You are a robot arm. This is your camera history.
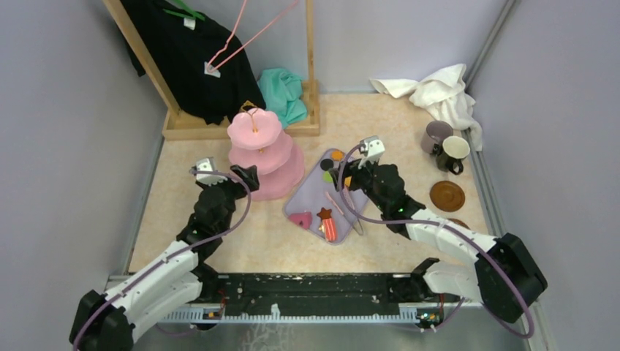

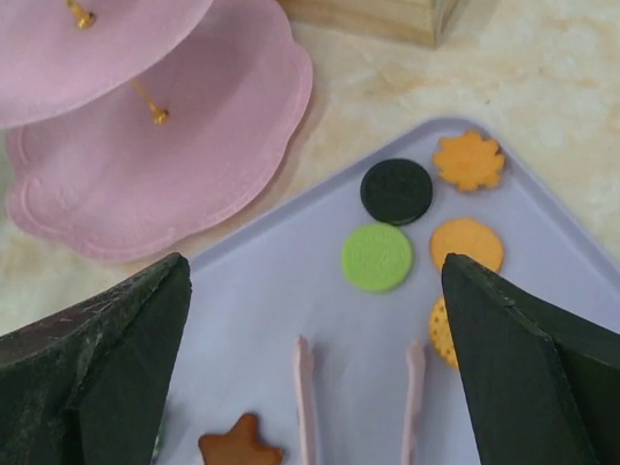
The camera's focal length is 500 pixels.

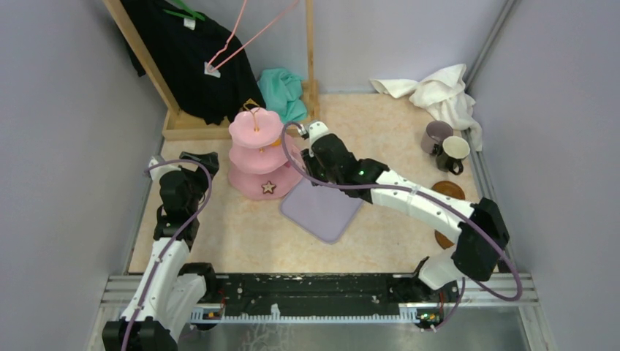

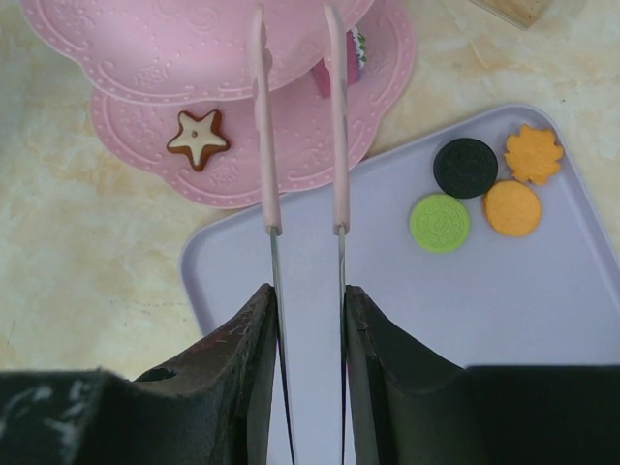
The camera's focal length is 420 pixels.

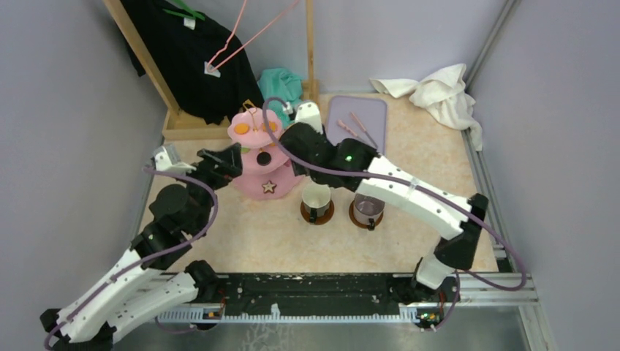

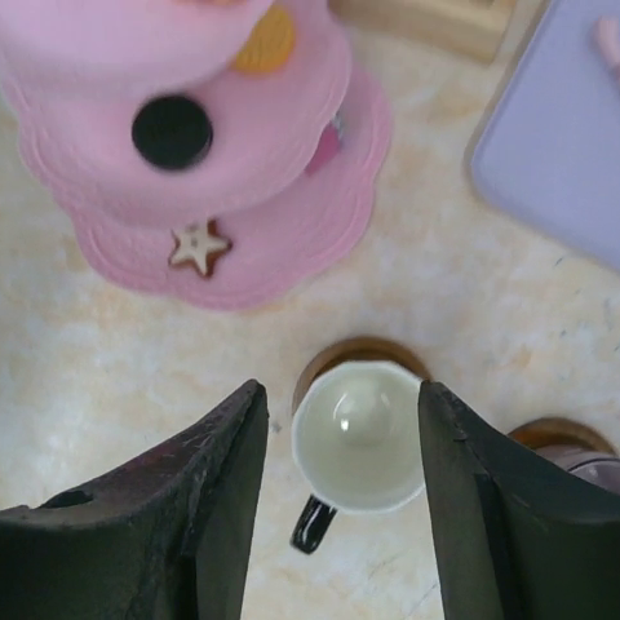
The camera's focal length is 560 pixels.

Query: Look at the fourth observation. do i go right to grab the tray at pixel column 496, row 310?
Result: yes
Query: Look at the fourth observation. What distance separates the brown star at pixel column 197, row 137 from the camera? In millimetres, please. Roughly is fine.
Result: about 322 millimetres
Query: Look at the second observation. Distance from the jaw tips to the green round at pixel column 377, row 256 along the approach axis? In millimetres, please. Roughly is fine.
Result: about 89 millimetres
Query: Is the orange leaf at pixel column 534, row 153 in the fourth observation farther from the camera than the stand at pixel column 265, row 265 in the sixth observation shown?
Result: no
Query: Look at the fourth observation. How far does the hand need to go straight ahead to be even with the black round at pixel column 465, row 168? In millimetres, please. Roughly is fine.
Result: about 159 millimetres
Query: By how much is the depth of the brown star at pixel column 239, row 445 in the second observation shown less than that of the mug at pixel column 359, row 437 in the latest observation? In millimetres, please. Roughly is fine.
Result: 78 millimetres
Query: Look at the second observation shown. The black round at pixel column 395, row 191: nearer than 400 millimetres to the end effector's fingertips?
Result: yes
